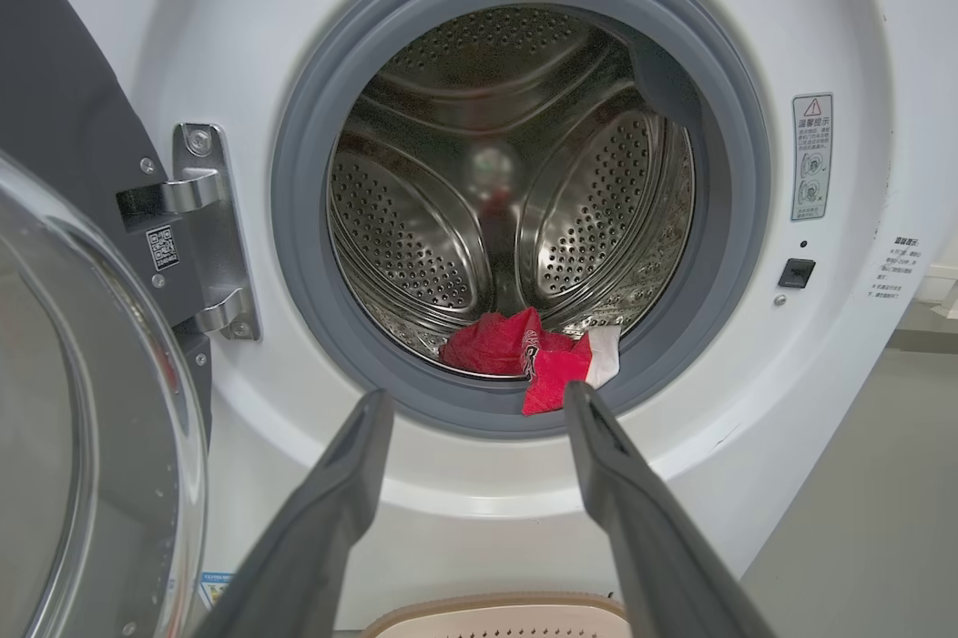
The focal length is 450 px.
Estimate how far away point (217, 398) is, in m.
0.306
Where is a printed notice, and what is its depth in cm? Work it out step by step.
Pixel: (809, 106)
Endpoints: (811, 219), (813, 96)
Size in the image = sqrt((813 - 811)^2 + (219 - 96)^2) = 123 px
True size: about 7.7 cm
Distance = focal length * true size / size in the image = 450 * 7.7 / 123 = 28.2 cm
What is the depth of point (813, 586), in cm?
56.6
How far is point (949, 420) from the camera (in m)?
0.930
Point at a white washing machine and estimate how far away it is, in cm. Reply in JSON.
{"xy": [777, 167], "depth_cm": 27.5}
